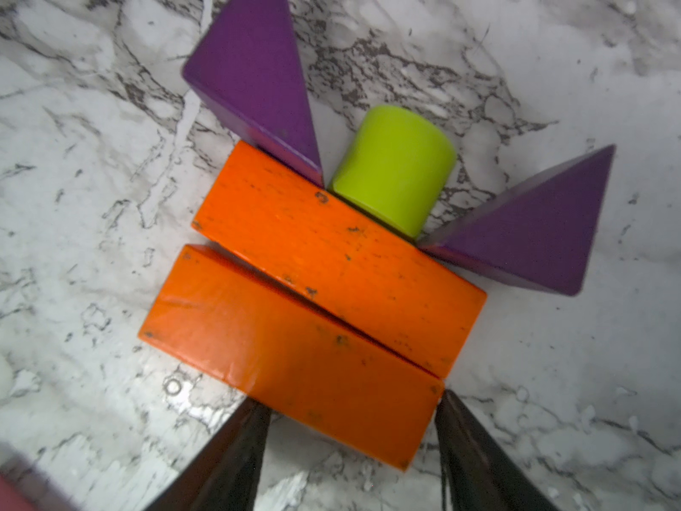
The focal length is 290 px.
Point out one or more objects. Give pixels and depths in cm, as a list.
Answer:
- lime-green stub (390, 170): 8.5 cm
- marble table (65, 220): 10.0 cm

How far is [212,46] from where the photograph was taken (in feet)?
0.236

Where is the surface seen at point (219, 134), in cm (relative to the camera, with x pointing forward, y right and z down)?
(10.1, -4.2, -3.9)

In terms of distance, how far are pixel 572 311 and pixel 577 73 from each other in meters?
0.084

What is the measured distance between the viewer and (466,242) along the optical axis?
7.2 centimetres

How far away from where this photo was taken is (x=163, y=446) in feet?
0.328

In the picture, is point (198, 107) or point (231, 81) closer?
point (231, 81)

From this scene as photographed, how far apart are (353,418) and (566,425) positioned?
0.268 feet

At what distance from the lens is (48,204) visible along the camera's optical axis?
3.93 inches

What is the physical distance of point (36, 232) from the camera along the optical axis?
10.0 centimetres

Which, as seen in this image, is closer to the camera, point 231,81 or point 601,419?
point 231,81

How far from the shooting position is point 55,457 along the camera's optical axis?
0.099 m

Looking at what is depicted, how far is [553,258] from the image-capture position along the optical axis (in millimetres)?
72

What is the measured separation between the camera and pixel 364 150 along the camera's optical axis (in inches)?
3.48

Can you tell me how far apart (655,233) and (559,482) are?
9.4 cm

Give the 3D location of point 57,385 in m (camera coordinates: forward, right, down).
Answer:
(0.100, -0.092, 0.040)

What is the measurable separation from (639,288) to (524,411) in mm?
62
